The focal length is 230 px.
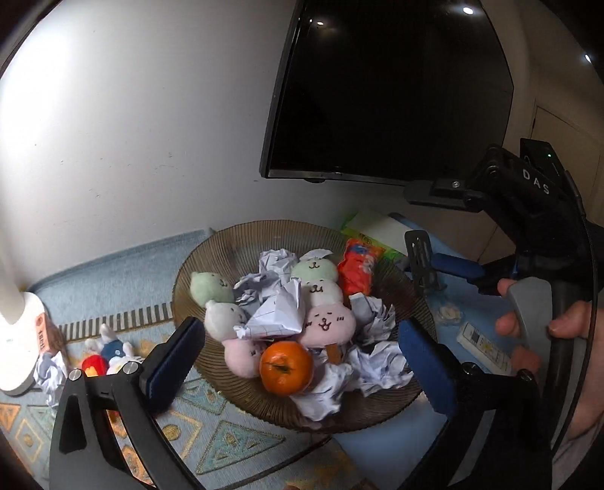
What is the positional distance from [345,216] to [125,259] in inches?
14.58

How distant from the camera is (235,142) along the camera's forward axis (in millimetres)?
250

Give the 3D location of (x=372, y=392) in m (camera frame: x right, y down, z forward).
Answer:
(0.065, 0.128, 0.175)

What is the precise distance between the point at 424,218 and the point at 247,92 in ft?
1.69

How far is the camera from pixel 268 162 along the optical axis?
177 millimetres

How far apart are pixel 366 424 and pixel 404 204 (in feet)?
1.53

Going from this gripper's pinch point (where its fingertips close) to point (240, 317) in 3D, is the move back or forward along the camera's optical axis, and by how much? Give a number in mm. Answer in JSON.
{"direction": "forward", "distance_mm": 64}

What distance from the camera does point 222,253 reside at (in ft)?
0.81

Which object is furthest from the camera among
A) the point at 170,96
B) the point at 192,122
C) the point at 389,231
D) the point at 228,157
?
the point at 389,231

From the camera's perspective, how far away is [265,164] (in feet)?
0.59

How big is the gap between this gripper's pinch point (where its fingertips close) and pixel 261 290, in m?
0.12

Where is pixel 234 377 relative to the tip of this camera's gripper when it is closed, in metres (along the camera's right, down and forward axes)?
(-0.053, 0.068, 0.033)

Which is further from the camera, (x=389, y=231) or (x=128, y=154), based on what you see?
(x=389, y=231)

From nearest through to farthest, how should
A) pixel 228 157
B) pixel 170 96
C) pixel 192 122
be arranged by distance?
1. pixel 170 96
2. pixel 192 122
3. pixel 228 157

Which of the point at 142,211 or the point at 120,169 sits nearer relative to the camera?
the point at 120,169

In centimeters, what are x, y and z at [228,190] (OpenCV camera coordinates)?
(-9.3, -7.9, 28.2)

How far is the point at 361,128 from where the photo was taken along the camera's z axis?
0.20 m

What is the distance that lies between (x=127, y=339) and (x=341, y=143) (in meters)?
0.30

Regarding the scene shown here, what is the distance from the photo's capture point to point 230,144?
0.25 m

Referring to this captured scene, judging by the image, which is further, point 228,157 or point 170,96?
point 228,157

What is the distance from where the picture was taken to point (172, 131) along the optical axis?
7.96 inches

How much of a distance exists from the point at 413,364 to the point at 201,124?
28.4 centimetres

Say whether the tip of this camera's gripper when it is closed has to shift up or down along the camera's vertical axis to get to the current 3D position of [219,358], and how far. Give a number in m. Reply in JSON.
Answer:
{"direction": "down", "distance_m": 0.056}

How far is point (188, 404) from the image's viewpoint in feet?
0.53

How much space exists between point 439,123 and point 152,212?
397 mm

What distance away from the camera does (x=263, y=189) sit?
30.9cm

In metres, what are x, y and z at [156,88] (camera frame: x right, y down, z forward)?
(-0.149, -0.171, 0.161)
